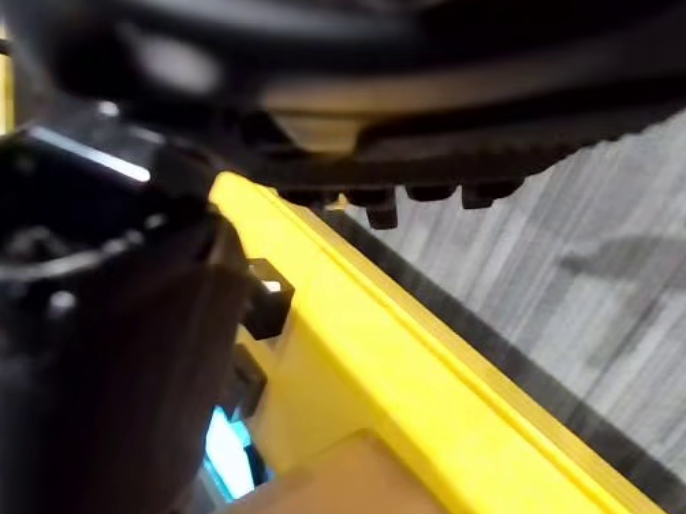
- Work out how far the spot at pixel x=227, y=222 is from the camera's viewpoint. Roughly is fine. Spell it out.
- Sixty-three millimetres
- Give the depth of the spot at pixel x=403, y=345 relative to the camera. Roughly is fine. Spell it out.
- Six hundred one millimetres
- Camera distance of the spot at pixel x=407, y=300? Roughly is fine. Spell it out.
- Six hundred thirty-five millimetres
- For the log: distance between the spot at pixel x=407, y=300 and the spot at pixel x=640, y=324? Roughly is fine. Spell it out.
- Three hundred thirty-nine millimetres
